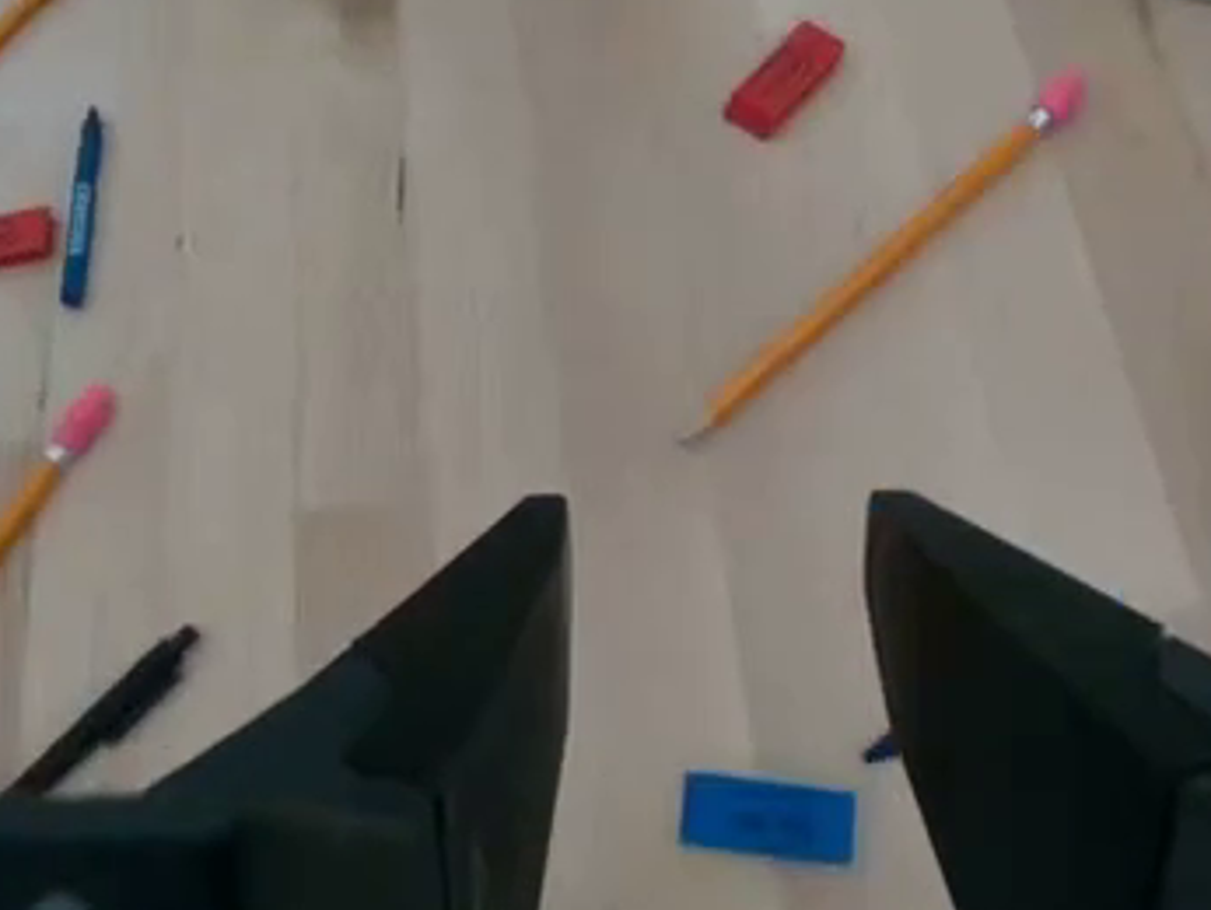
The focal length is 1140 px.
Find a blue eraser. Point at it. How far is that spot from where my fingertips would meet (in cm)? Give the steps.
Where the fingertips would meet: at (732, 546), depth ≈ 10.9 cm
Blue eraser: at (768, 813), depth ≈ 32.9 cm
Forward = object depth − fingertip depth = 32.9 − 10.9 = 22.0 cm
Right of the fingertips ≈ 3.2 cm
Down from the fingertips ≈ 11.5 cm
Straight-line distance = √(forward² + right² + down²) = √(22.0² + 3.2² + 11.5²) = 25.0 cm
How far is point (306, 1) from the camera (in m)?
0.479
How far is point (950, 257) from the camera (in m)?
0.398
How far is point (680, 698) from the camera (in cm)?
34.9
